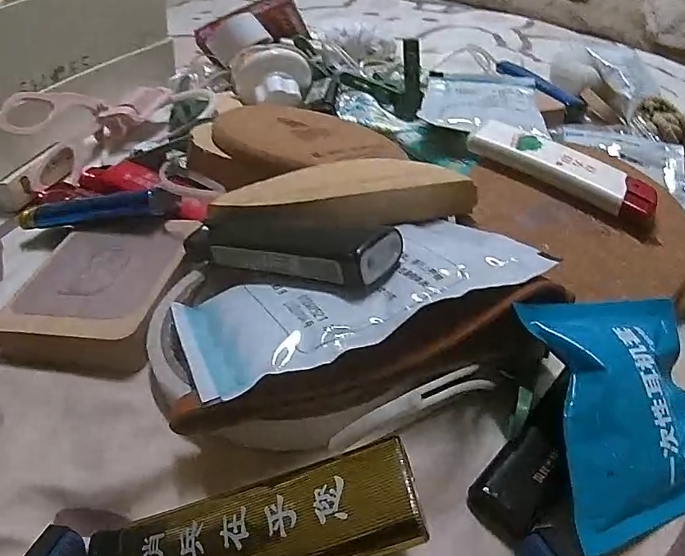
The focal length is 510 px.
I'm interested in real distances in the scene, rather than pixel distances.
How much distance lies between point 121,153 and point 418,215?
212 mm

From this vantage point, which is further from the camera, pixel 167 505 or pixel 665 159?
pixel 665 159

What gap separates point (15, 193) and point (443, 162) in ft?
0.747

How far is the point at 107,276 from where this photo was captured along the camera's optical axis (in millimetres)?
166

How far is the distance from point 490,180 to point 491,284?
0.279 feet

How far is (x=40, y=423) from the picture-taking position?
4.97 inches

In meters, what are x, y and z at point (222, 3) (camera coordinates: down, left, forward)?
(-0.484, 0.190, 0.767)

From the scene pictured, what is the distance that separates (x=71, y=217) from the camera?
199 millimetres

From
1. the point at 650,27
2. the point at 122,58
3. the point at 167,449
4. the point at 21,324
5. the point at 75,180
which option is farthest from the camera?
the point at 650,27

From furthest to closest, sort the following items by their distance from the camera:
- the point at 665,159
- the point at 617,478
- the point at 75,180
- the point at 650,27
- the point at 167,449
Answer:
the point at 650,27 → the point at 75,180 → the point at 665,159 → the point at 167,449 → the point at 617,478

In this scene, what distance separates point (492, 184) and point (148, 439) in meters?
0.155

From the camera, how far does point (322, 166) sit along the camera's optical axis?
0.198m

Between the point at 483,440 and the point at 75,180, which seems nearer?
the point at 483,440

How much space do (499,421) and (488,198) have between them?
9.4cm

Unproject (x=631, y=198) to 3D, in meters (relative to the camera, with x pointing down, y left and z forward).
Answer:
(-0.035, -0.109, 0.170)

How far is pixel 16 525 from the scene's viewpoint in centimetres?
9.8

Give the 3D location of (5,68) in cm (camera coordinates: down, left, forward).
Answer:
(-15.1, 21.0, 25.7)

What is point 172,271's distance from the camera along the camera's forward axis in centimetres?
16.8

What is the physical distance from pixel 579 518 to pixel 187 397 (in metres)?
0.095

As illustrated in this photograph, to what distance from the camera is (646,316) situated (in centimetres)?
13.4

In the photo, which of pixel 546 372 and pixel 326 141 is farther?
pixel 326 141

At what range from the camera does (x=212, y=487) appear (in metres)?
0.111

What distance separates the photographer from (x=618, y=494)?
0.097 metres
